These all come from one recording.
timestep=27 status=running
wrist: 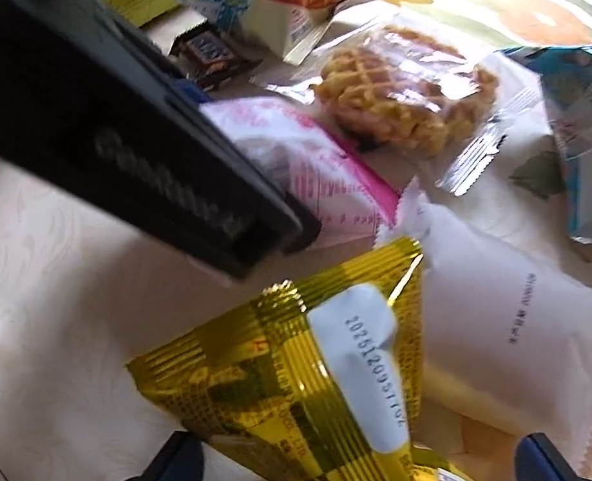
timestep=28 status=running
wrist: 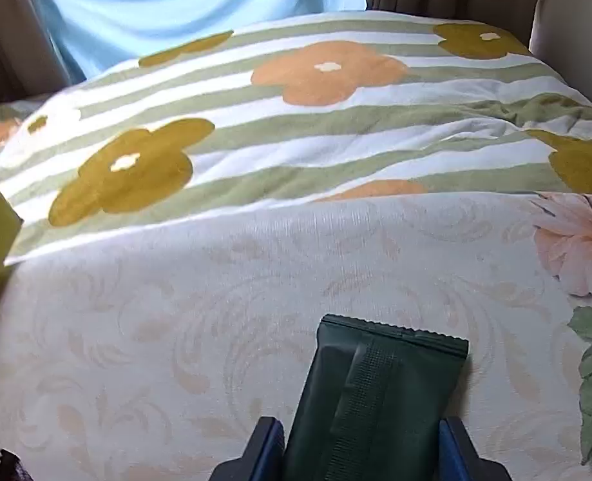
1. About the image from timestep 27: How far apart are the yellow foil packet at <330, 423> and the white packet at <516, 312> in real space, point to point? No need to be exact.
Roughly 3 in.
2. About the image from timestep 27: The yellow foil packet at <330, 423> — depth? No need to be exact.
Roughly 3 in.
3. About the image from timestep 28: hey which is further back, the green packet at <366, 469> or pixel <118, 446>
Pixel <118, 446>.
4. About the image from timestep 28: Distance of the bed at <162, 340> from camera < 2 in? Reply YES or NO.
NO.
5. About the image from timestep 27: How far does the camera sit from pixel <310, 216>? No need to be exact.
Roughly 6 in.
